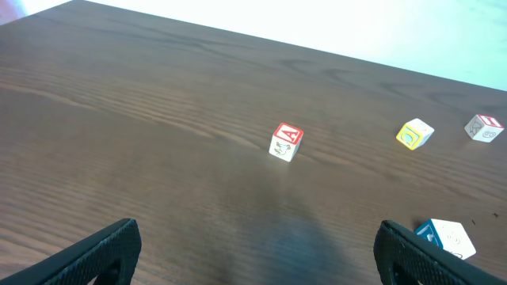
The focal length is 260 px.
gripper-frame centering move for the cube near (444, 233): 18.0 centimetres to the right, 11.0 centimetres down.
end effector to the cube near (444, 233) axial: 10.9 centimetres.
